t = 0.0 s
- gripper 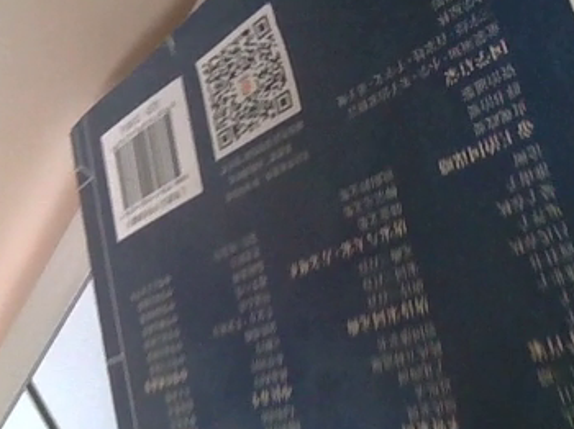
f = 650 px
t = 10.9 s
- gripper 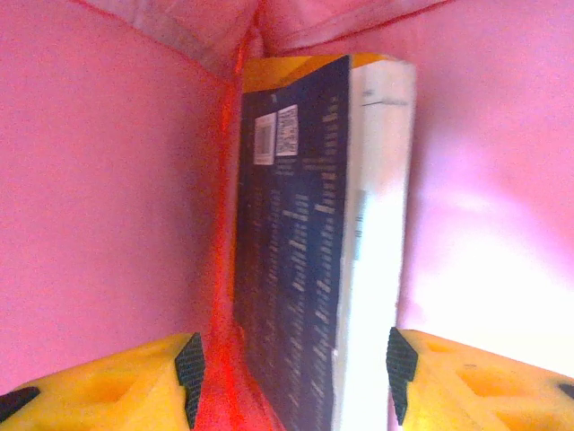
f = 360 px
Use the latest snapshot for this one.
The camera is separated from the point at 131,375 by 7.0 cm.
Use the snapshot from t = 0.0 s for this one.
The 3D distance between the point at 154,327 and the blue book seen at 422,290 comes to 7.0 cm.
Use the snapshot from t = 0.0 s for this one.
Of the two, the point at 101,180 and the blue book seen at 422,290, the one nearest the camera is the blue book seen at 422,290.
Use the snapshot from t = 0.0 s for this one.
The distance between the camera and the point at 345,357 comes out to 12.2 cm.
